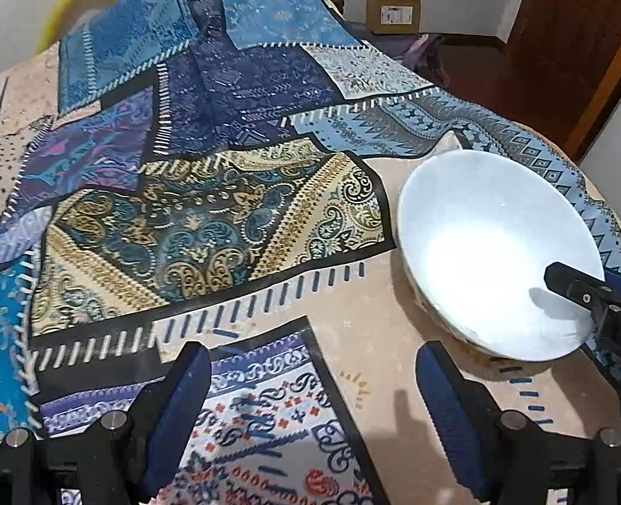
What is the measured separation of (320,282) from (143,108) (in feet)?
1.177

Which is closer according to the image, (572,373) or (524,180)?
(572,373)

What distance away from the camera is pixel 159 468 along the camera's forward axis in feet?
0.222

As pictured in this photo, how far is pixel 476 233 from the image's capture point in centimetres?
23.3

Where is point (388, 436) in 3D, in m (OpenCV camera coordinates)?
(0.039, 0.092, 0.162)

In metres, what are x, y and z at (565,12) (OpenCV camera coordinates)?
(1.276, -1.213, 1.186)

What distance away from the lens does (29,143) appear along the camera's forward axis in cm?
36.5

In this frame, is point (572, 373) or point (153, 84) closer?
point (572, 373)

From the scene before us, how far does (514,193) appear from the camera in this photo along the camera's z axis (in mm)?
225

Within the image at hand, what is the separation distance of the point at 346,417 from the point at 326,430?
0.039ft

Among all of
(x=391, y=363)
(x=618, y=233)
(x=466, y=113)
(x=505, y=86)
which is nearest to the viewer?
(x=391, y=363)

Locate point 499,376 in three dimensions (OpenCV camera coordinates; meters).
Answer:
(0.110, 0.072, 0.183)

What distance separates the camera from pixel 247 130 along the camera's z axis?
334 mm

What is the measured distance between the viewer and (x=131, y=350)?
18.0 centimetres

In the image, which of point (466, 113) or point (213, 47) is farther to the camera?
point (213, 47)

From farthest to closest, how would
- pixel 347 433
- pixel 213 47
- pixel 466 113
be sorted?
pixel 213 47, pixel 466 113, pixel 347 433

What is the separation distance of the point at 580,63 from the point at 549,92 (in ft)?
0.911

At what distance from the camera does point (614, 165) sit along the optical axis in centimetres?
87.2

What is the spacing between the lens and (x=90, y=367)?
16.8 cm

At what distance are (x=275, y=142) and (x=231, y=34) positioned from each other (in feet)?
0.792

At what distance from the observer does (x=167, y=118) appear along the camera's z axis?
1.197ft

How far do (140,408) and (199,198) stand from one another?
0.541 feet

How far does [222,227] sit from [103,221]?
9.1 centimetres
